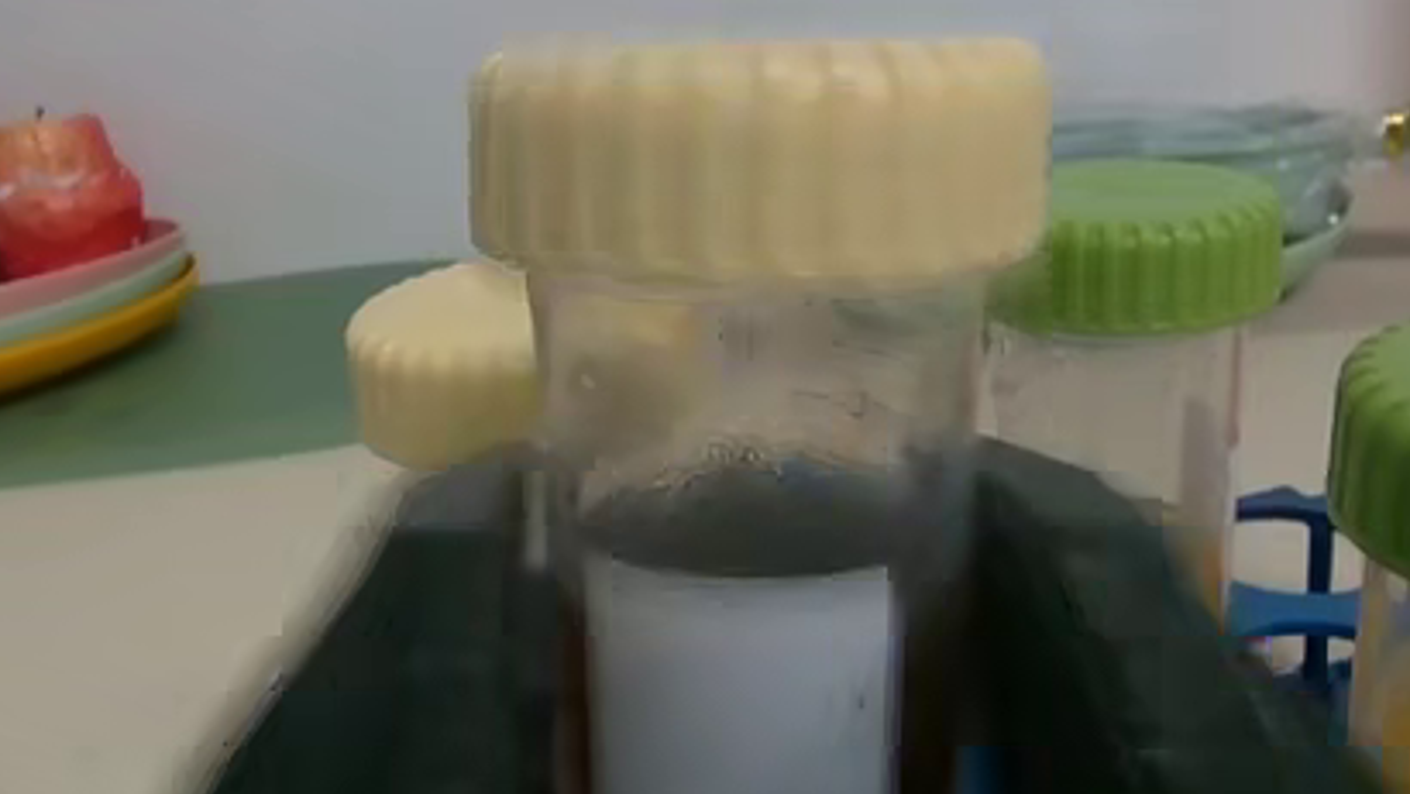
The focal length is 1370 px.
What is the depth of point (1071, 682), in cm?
7.5
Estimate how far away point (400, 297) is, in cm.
14.4
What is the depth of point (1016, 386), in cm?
15.3
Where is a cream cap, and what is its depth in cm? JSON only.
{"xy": [723, 163], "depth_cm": 7.2}
